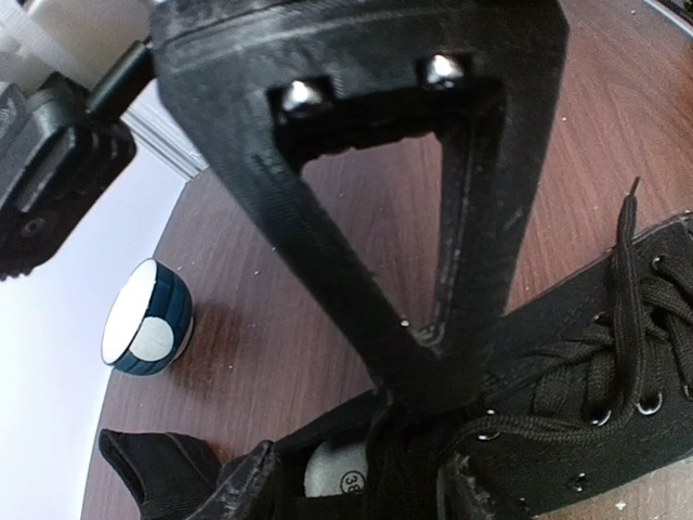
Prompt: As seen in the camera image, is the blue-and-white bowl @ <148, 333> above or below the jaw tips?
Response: above

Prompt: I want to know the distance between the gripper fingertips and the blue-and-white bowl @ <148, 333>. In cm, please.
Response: approx 25 cm

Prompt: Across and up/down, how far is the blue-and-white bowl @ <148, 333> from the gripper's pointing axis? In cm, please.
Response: 17 cm left, 7 cm down

